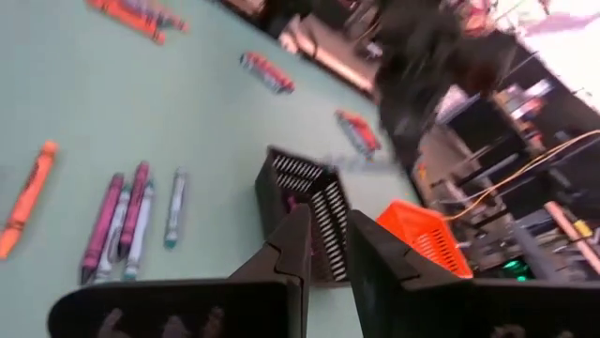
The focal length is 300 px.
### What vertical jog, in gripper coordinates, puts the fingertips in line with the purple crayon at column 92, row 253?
2.8 inches down.

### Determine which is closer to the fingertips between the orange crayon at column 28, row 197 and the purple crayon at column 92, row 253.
The purple crayon.

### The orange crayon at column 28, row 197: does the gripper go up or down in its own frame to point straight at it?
Down.

